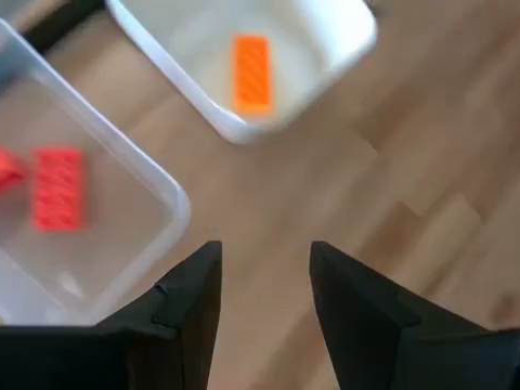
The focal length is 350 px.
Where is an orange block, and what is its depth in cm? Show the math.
Position in the image: (252, 99)
Endpoints: (252, 36), (252, 114)
Size in pixels = 114 - 36 = 78 px
True size ≈ 6.9 cm
Depth = focal length × true size / size in pixels = 350 × 6.9 / 78 = 31.0 cm
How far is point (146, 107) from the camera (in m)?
0.308
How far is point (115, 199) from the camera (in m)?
0.293
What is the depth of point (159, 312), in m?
0.063
